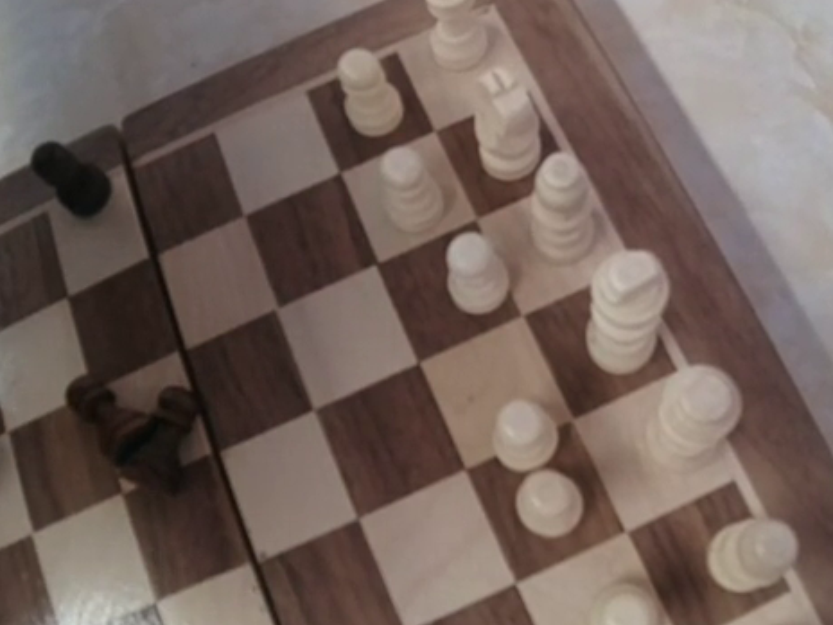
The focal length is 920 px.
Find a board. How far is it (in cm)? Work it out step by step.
Position in the image: (352, 392)
Endpoints: (248, 531), (750, 308)
Size in the image = sqrt((750 - 248)**2 + (531 - 308)**2) = 549 px
Real size ~ 14.2 cm
Distance = focal length * real size / size in the image = 920 * 14.2 / 549 = 23.8 cm
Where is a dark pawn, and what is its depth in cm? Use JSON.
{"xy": [81, 185], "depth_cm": 25.1}
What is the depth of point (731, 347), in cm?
23.2
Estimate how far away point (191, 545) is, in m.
0.225
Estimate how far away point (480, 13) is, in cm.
27.4
